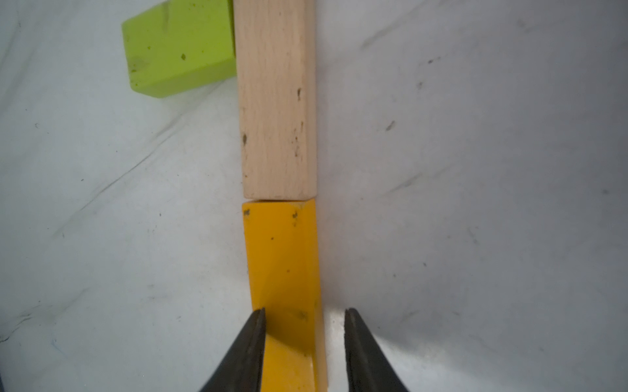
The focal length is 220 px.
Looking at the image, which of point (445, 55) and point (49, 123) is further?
point (49, 123)

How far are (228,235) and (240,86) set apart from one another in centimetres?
6.6

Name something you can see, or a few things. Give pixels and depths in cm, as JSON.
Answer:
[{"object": "yellow-orange block", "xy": [282, 257], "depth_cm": 8.4}, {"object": "natural wood block", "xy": [276, 101], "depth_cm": 8.0}, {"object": "lime-green block", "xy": [176, 47], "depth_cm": 9.1}]

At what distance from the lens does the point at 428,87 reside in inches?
3.04

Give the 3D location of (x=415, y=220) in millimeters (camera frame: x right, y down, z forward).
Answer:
(42, 9, 84)

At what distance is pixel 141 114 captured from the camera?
0.120 meters

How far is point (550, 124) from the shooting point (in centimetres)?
6.9

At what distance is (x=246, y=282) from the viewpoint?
0.367 ft

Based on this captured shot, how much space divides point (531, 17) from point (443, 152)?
0.043 m

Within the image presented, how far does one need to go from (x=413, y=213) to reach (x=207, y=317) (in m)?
0.119

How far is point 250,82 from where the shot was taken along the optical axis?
82 millimetres

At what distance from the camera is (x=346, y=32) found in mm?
83

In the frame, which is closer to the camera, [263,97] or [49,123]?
[263,97]

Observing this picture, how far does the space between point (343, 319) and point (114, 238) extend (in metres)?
0.147

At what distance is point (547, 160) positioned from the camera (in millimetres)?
70

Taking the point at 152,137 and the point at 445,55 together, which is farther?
the point at 152,137

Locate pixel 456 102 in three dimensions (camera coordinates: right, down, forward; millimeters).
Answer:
(52, -30, 75)

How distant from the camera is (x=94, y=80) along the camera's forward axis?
0.421ft
